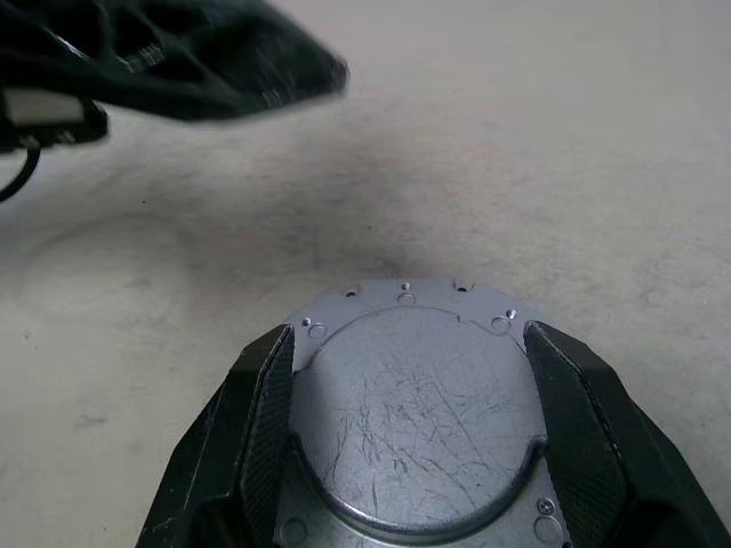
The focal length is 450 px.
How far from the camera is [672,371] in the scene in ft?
0.43

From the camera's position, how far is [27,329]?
0.17 metres

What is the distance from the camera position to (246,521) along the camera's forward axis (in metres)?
0.06

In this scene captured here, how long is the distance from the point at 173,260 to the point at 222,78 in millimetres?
120

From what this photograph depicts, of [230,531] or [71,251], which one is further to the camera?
[71,251]

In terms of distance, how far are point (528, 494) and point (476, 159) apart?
162 millimetres

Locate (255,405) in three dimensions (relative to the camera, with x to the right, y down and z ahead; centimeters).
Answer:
(-1.7, 2.1, 7.4)

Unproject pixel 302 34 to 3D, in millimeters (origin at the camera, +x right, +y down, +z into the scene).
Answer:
(-11, -46, 85)

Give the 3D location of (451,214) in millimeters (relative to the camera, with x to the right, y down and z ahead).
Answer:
(39, -26, 188)

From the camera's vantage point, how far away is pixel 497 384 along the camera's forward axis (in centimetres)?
9.7

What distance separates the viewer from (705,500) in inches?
2.35

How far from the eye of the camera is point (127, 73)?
0.265 feet

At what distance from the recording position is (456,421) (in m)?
0.09

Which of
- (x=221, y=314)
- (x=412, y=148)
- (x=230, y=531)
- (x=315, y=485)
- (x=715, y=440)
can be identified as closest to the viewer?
(x=230, y=531)

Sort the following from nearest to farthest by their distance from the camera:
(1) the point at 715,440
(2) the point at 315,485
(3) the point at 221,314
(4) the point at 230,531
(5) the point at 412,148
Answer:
(4) the point at 230,531 < (2) the point at 315,485 < (1) the point at 715,440 < (3) the point at 221,314 < (5) the point at 412,148

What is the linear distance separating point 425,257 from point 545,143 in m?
0.10

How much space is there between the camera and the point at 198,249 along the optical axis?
0.19m

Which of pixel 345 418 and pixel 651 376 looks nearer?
pixel 345 418

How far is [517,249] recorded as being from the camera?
0.562 ft

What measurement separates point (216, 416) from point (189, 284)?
0.12 meters

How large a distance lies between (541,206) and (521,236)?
21 mm

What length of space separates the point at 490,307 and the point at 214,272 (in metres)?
0.11

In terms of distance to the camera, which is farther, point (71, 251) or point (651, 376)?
point (71, 251)
